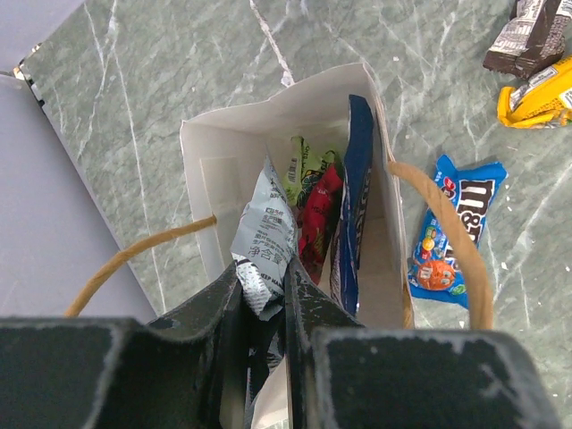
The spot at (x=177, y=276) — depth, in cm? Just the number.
41.5
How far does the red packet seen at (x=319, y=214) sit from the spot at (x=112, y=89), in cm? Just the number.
30.0
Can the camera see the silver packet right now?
yes
